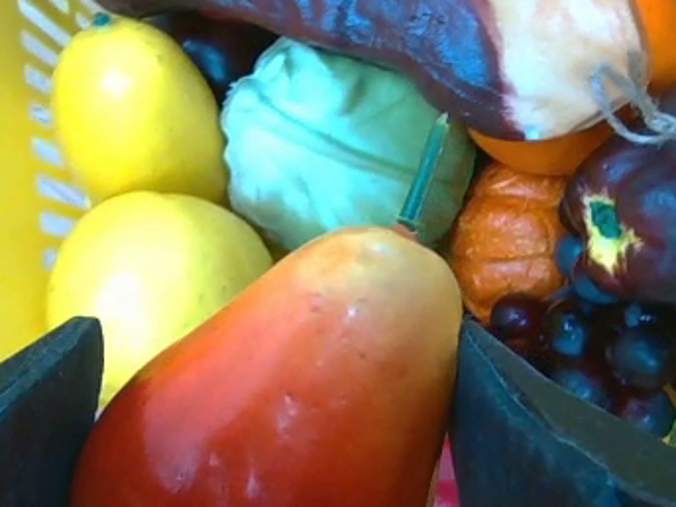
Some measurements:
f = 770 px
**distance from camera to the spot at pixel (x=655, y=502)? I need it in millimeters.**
About 65 millimeters.

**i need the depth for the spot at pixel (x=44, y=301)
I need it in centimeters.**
About 26.5 centimeters.

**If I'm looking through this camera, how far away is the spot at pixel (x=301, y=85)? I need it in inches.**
About 10.3 inches.

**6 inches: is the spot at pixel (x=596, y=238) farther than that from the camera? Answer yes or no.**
Yes.

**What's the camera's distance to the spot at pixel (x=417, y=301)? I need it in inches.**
About 5.0 inches.

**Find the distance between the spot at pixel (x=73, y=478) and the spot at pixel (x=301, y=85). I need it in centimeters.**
About 17.1 centimeters.

